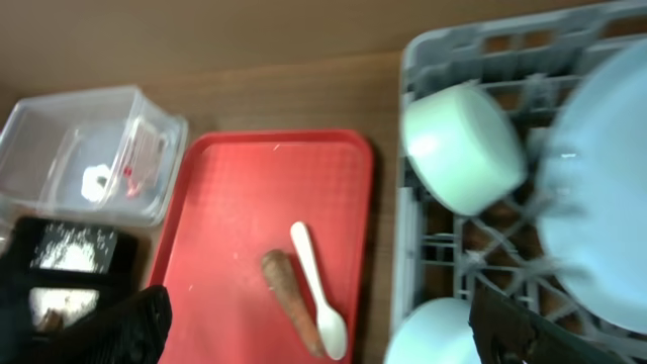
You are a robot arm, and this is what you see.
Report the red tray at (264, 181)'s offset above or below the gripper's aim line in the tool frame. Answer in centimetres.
11.9 centimetres down
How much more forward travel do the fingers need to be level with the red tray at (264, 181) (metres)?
0.344 metres
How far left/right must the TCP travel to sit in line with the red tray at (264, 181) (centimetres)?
8.0 centimetres left
